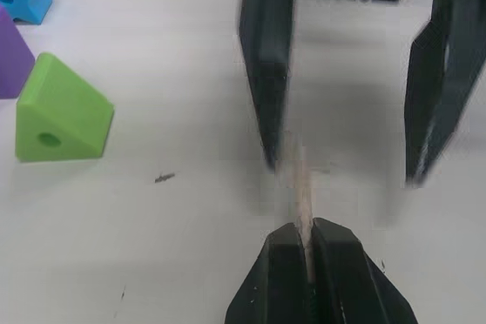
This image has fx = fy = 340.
Quick one: is the light green block at column 64, row 115 under 2 centimeters wide? no
Distance from camera: which is greater, the purple plastic block at column 14, row 56 or the blue block at column 37, row 6? blue block
